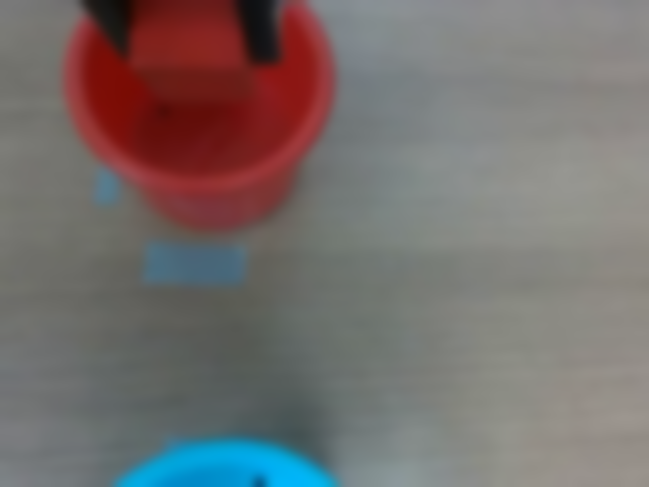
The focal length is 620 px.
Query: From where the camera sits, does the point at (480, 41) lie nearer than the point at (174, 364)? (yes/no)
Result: no
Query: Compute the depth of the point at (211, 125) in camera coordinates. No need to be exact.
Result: Maybe 290 mm.
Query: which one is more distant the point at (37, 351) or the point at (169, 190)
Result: Farther: the point at (37, 351)
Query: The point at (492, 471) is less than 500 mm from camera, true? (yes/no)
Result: yes
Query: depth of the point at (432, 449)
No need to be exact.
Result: Maybe 265 mm.
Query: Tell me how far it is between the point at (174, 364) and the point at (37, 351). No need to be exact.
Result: Around 57 mm, point to point.
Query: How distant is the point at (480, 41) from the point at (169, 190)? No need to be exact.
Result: Approximately 196 mm.
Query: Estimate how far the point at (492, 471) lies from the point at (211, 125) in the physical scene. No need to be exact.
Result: About 197 mm.
